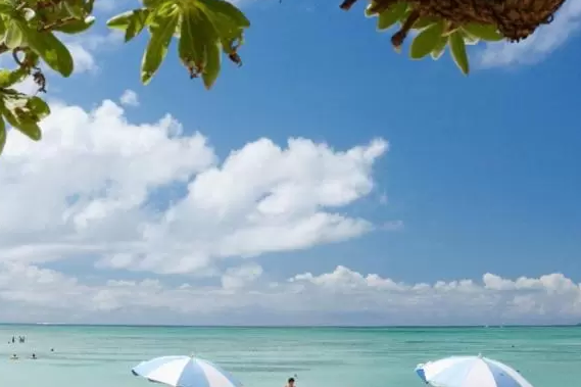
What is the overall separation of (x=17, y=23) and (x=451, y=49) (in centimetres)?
117

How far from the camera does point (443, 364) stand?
53.0ft

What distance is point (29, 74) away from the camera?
2483 mm

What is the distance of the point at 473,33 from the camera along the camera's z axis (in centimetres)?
249

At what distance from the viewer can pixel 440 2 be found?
7.75 ft

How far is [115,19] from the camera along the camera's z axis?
8.20 ft

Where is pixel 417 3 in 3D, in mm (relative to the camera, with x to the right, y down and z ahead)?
(322, -482, 2395)

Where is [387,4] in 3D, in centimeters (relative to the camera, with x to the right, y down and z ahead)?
(26, -50, 252)

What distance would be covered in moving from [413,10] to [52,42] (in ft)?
3.28

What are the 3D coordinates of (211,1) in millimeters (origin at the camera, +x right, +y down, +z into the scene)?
(-184, -450, 2229)

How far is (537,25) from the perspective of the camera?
2362mm

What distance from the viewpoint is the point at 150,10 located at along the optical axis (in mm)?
2368

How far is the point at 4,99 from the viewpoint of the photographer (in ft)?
7.91

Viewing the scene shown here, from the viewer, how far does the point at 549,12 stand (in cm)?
233
